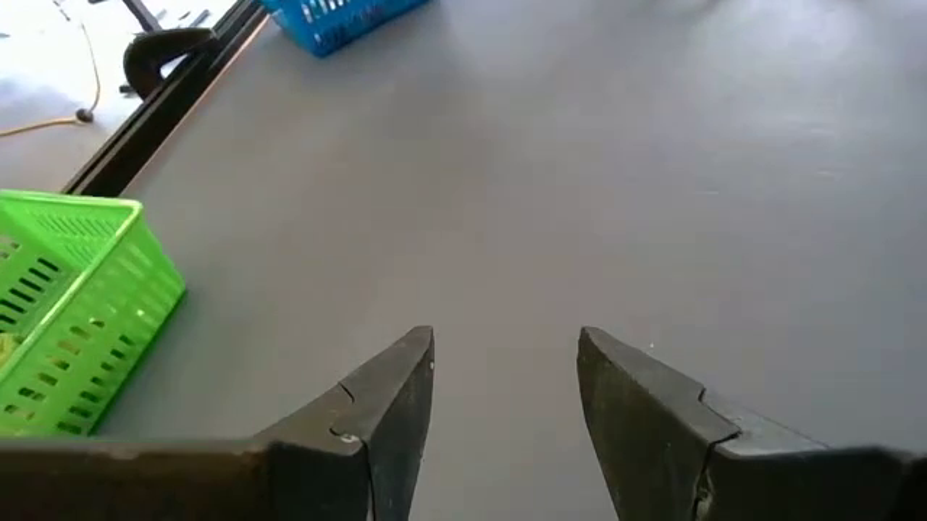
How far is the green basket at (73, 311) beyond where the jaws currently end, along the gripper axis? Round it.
approx. 8 centimetres
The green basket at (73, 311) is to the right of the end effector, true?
no
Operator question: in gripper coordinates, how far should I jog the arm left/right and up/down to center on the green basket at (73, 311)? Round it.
18 centimetres to the left; 3 centimetres down
